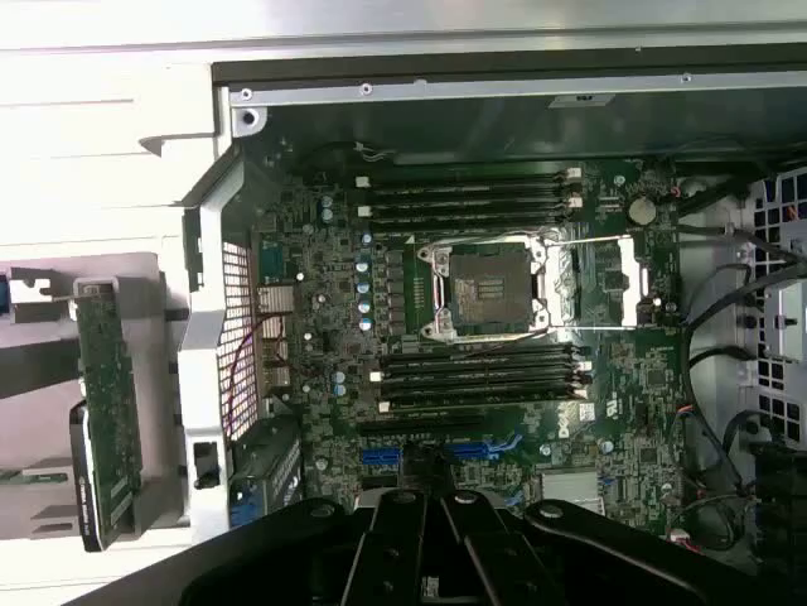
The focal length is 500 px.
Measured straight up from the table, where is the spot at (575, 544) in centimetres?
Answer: 28
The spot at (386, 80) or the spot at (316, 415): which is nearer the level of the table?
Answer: spot at (316, 415)
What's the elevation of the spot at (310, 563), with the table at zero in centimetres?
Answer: 28
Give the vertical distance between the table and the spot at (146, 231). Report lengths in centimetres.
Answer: 0
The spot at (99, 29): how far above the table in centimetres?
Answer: 0
